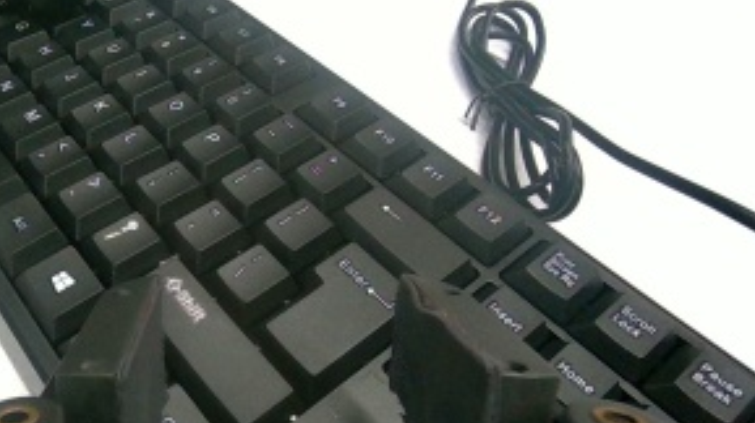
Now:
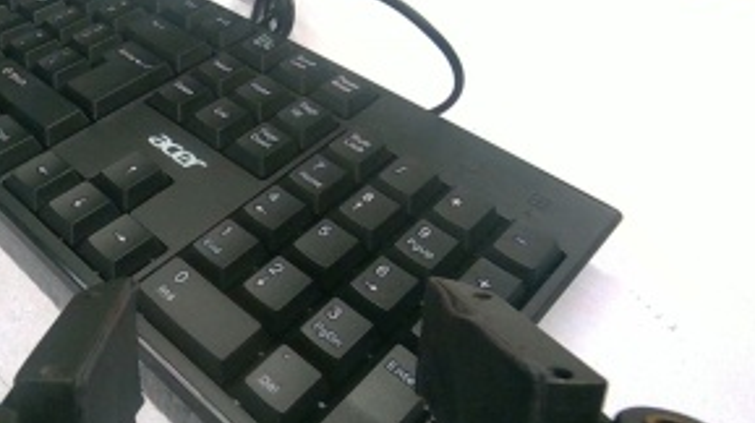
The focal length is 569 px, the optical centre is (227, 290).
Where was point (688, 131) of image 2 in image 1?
out of view
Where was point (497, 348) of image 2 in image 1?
on the gripper
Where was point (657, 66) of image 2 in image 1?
out of view
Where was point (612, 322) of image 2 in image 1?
out of view
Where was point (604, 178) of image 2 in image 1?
out of view
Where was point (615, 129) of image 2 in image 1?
out of view
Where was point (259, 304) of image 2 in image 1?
out of view
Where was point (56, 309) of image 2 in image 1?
out of view
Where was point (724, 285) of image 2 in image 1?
out of view
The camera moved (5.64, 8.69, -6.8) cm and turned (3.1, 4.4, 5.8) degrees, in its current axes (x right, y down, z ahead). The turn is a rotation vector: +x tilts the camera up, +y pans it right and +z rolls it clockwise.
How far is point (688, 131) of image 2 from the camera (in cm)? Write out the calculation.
In image 1: out of view, so can't triangulate
Depth: about 22.2 cm
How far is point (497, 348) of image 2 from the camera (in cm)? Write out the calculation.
In image 1: it moves with the camera, so can't triangulate
Depth: about 7.6 cm
